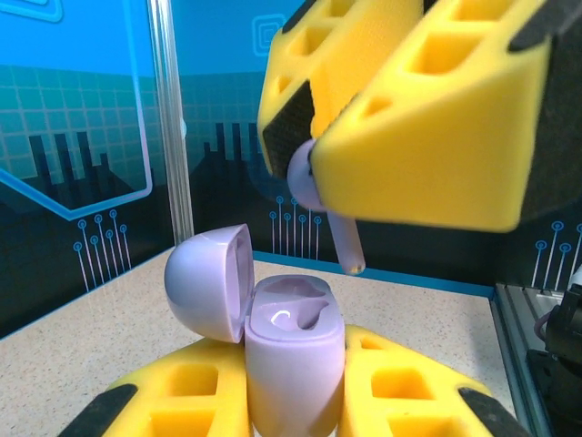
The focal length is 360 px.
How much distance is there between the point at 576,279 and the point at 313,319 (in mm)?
397

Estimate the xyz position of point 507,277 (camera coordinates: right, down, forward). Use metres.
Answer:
(0.415, 0.113, 0.671)

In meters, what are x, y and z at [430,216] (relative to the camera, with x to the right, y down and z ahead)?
(0.027, 0.000, 0.067)

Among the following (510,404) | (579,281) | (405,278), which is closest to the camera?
(579,281)

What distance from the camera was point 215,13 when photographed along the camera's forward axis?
2.437 ft

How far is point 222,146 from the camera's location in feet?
2.729

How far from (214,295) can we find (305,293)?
0.075 feet

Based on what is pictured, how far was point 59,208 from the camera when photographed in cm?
63.3

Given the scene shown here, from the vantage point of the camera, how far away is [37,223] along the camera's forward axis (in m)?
0.600

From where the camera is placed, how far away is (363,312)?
0.594 meters

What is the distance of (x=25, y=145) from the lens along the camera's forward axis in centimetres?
57.1

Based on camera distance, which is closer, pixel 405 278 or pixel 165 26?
pixel 405 278

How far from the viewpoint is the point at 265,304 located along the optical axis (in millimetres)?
73

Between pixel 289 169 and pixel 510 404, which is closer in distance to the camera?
pixel 289 169

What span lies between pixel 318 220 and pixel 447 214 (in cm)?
72.6

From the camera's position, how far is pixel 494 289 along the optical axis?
2.219ft

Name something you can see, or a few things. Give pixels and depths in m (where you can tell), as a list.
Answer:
- lavender charging case (294, 337): 0.063 m
- worktop (426, 315): 0.581 m
- lavender earbud (346, 239)
